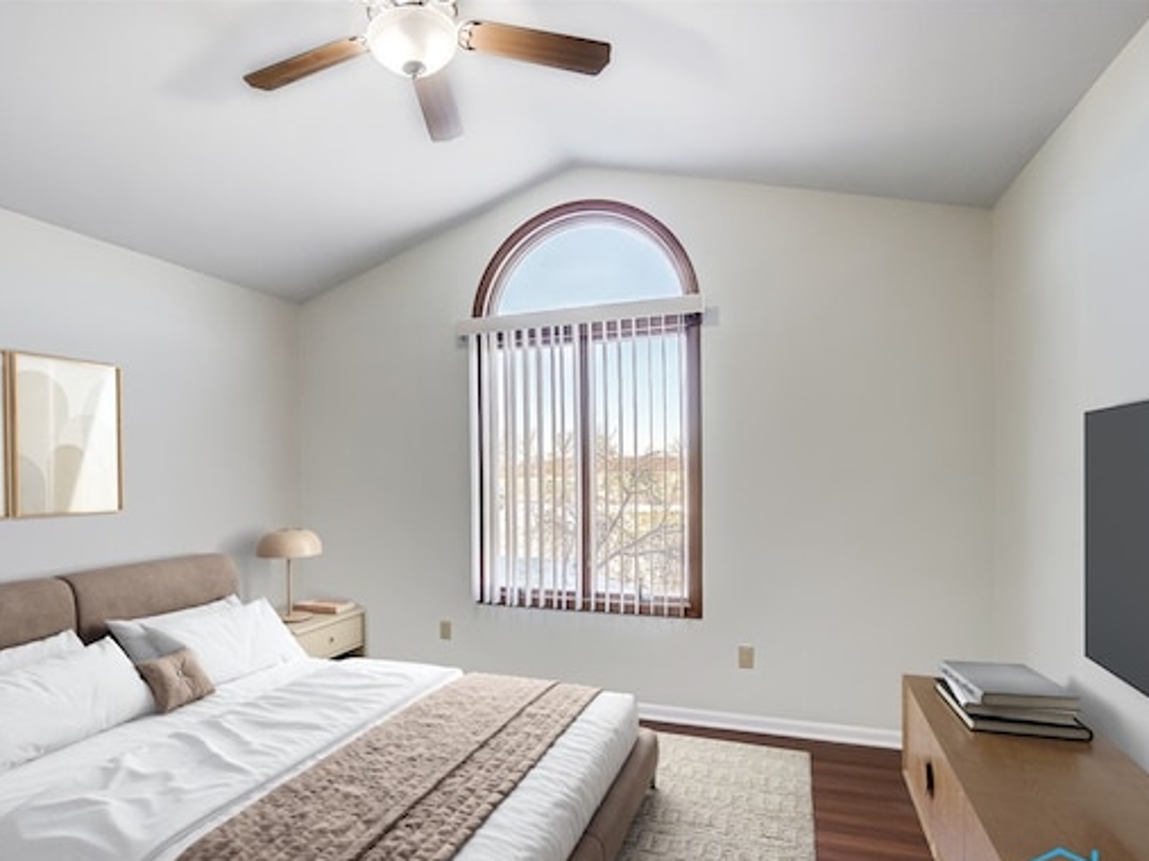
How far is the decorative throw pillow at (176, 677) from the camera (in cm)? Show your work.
Edge pixels: (155, 708), (213, 684)
Real span ≈ 25.3 cm
Span in the image = √((213 - 155)² + (708 - 684)²) = 63 px
Focal length ≈ 660 px
Depth = focal length · real span / span in the image = 660 · 25.3 / 63 = 265.0 cm
